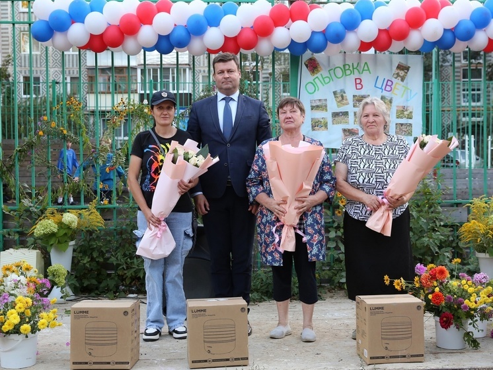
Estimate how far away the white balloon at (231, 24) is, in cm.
498.0
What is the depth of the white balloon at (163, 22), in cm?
494.5
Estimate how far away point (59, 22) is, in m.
4.973
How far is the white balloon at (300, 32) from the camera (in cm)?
505.9
